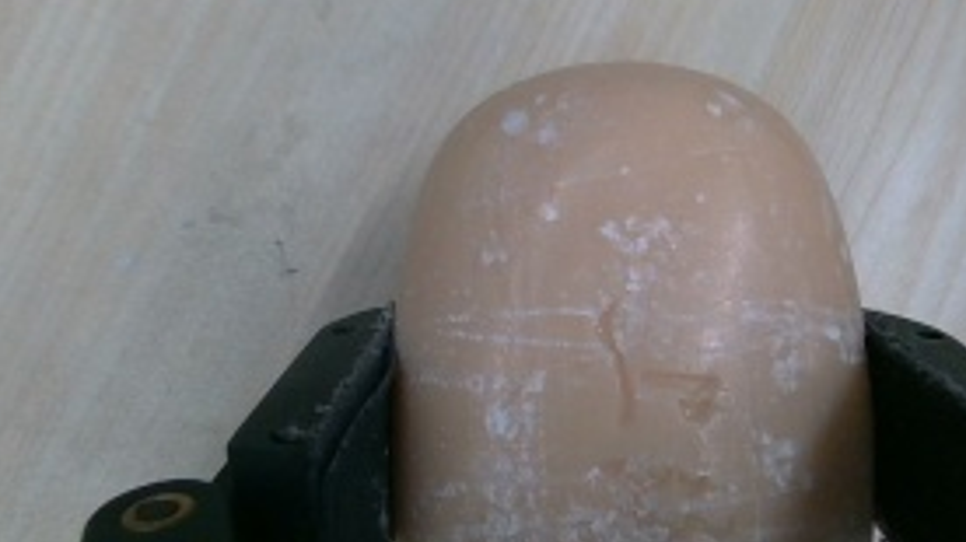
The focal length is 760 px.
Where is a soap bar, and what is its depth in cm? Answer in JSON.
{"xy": [635, 512], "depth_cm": 7.7}
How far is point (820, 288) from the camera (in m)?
0.086
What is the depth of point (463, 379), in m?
0.081
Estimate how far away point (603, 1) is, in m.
0.139
